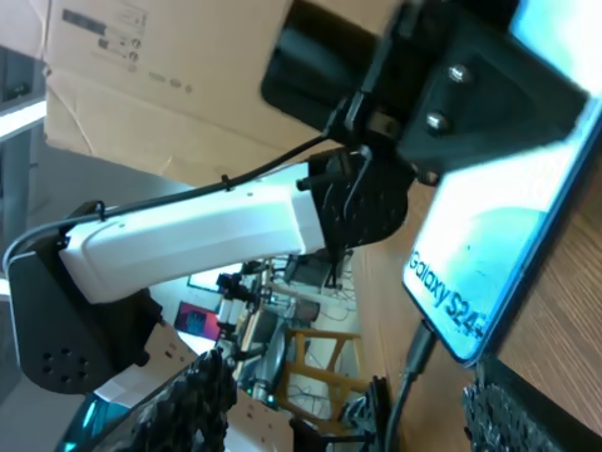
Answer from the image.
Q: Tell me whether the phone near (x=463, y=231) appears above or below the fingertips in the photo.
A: above
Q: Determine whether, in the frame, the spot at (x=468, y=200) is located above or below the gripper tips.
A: above
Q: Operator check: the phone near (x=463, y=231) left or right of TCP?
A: right
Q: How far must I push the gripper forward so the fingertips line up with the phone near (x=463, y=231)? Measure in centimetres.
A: roughly 6.7 cm
